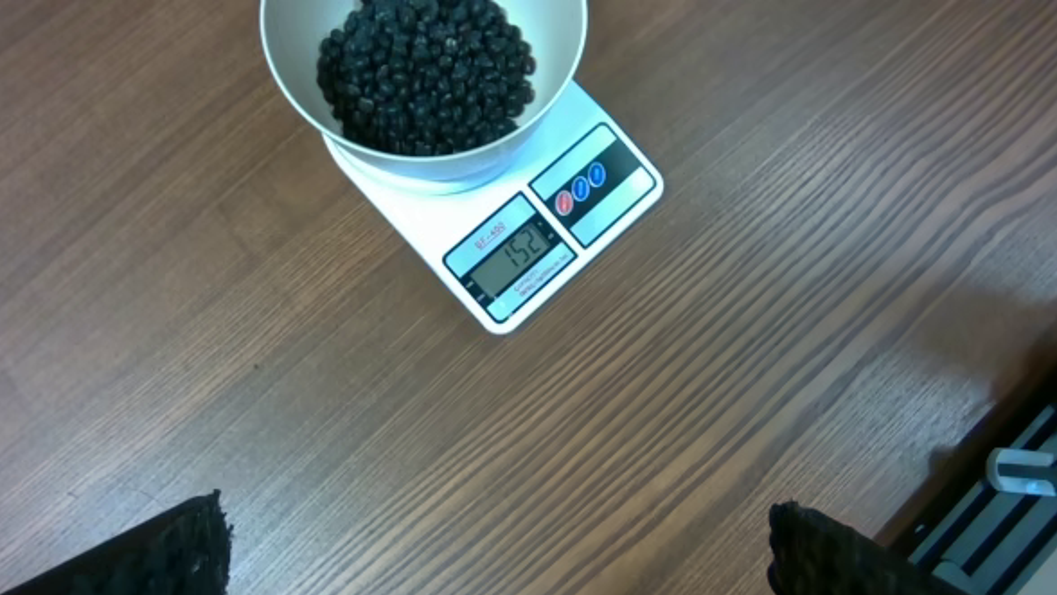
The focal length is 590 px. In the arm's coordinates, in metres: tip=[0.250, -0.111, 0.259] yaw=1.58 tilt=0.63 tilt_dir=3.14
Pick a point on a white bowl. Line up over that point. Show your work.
White bowl: at (464, 164)
Going straight down, the gripper lands at: (507, 453)
Gap right in the image ≈ -0.024 m
Gap up in the image ≈ 0.148 m
Image right, in the arm's axes = (cos(yaw), sin(yaw)) = (cos(1.58), sin(1.58)) = (-0.009, 1.000)
Image up, in the arm's axes = (-sin(yaw), cos(yaw)) = (-1.000, -0.009)
Move = gap right × image right + gap up × image up = -0.024 × (-0.009, 1.000) + 0.148 × (-1.000, -0.009) = (-0.148, -0.025) m
New position = tip + move = (0.250, -0.111) + (-0.148, -0.025) = (0.102, -0.136) m
Length of the move = √((-0.148)² + (-0.025)²) = 0.150 m
Lined up to begin with (within 0.02 m)? 0.150 ≥ 0.02, so no
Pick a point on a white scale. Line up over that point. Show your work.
White scale: at (516, 232)
Going straight down, the gripper lands at: (507, 453)
Gap right in the image ≈ 0.005 m
Gap up in the image ≈ 0.136 m
Image right, in the arm's axes = (cos(yaw), sin(yaw)) = (cos(1.58), sin(1.58)) = (-0.009, 1.000)
Image up, in the arm's axes = (-sin(yaw), cos(yaw)) = (-1.000, -0.009)
Move = gap right × image right + gap up × image up = 0.005 × (-0.009, 1.000) + 0.136 × (-1.000, -0.009) = (-0.136, 0.004) m
New position = tip + move = (0.250, -0.111) + (-0.136, 0.004) = (0.114, -0.107) m
Length of the move = √((-0.136)² + 0.004²) = 0.136 m
Lined up to begin with (within 0.02 m)? 0.136 ≥ 0.02, so no
